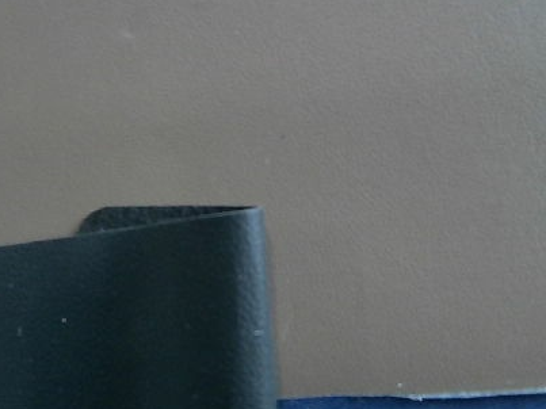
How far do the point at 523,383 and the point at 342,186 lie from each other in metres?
0.07

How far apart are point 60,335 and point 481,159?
0.12 meters

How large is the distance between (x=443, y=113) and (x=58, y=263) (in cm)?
11.2

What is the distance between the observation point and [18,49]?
0.18 metres

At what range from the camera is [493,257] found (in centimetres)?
16.2

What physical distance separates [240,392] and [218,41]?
9.3 centimetres

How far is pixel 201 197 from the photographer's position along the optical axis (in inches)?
6.74

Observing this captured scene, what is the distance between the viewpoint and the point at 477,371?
163mm

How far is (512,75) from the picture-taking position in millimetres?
160

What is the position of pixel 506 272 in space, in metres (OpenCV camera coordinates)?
(0.058, 0.017, 0.161)

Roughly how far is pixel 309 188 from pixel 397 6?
0.05 metres

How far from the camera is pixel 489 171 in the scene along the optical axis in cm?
16.2

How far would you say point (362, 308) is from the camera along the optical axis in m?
0.17

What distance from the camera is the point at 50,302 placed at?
0.571 feet

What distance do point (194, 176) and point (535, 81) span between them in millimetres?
92

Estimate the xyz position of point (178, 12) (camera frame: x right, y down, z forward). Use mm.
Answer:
(-26, -53, 171)

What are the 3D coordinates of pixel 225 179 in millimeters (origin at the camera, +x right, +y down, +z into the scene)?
(-13, -7, 170)

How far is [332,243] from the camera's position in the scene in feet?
0.55
